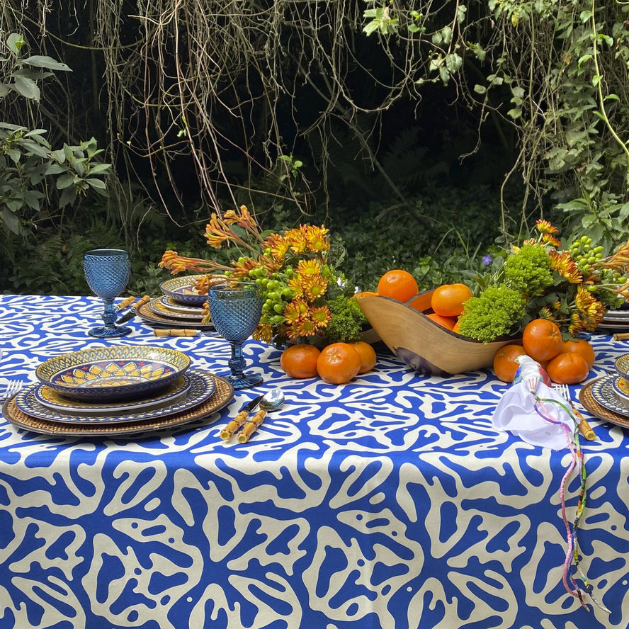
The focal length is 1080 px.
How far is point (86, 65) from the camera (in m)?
5.293
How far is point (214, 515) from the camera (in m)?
1.554
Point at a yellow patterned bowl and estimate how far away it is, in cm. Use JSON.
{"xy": [113, 371], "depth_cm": 177.0}
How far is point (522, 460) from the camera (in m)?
1.558
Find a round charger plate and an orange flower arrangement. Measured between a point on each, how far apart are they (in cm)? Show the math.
Round charger plate: at (125, 428), depth ≈ 161.0 cm
Orange flower arrangement: at (274, 273), depth ≈ 190.2 cm
Offset in the image plane ≈ 29.7 cm
Depth offset = 190.2 − 161.0 = 29.2 cm
Distance = √(offset in the image plane² + depth offset²) = √(29.7² + 29.2²) = 41.7 cm
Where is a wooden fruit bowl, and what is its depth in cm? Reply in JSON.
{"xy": [426, 338], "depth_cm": 187.1}
